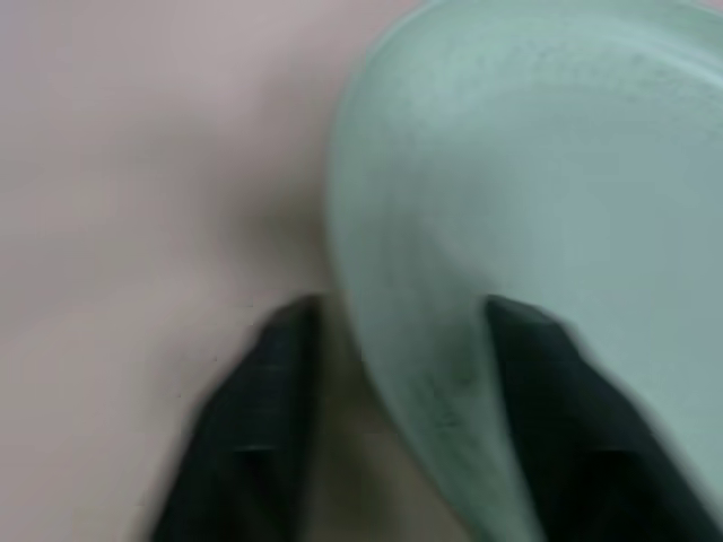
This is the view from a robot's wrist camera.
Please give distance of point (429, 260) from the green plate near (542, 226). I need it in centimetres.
3.8 cm
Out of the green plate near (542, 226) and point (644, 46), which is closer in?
The green plate near (542, 226)
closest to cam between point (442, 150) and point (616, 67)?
Point (442, 150)
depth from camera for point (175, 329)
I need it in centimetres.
9.6 cm
